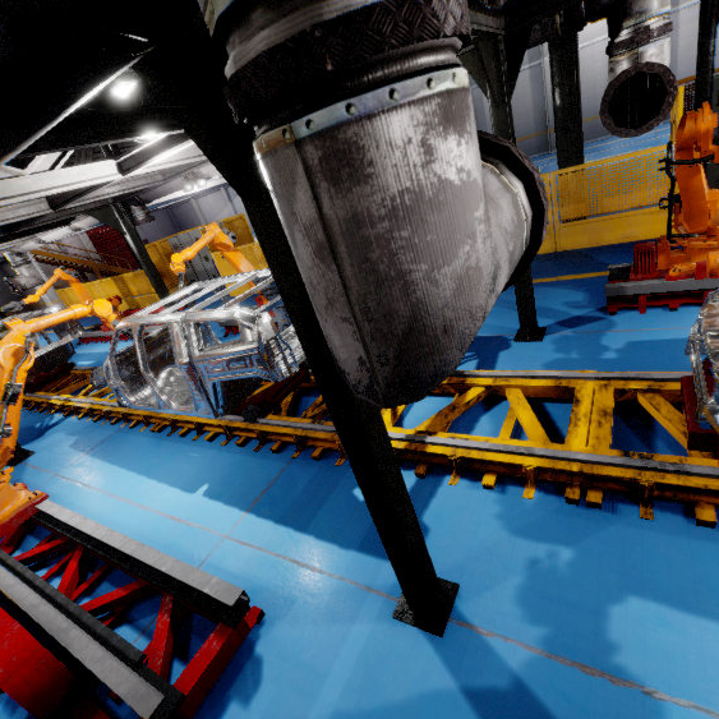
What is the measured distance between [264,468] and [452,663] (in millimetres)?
2921

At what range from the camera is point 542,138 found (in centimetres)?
2090

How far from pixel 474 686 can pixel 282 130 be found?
2.90 meters

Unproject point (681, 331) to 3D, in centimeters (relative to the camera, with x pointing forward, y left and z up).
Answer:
(465, -369, 32)

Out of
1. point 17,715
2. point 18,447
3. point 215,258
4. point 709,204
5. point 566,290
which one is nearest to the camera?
point 17,715

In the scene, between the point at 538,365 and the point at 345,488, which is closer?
the point at 345,488

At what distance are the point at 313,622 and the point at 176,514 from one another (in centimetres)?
232

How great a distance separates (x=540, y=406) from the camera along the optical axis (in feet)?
14.0

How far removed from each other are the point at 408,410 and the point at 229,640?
9.50 feet

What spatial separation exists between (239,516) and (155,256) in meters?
14.5

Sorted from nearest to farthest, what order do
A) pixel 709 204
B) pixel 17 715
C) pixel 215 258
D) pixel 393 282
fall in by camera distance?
pixel 393 282 < pixel 17 715 < pixel 709 204 < pixel 215 258

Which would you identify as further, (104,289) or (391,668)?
(104,289)

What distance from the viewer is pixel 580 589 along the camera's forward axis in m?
2.60

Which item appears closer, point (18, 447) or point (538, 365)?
point (538, 365)

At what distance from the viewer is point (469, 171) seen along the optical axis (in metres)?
0.86

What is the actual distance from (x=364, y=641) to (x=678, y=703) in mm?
1731

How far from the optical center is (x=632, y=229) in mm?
7359

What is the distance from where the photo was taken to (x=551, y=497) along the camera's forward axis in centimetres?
326

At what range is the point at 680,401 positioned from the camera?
3.62 m

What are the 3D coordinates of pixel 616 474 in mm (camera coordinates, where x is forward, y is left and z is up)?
(3009, -1909, -855)

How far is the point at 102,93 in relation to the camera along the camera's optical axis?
9.52ft

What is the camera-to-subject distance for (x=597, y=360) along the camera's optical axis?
465 centimetres

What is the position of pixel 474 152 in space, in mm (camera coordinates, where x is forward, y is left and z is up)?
(862, -242, 435)
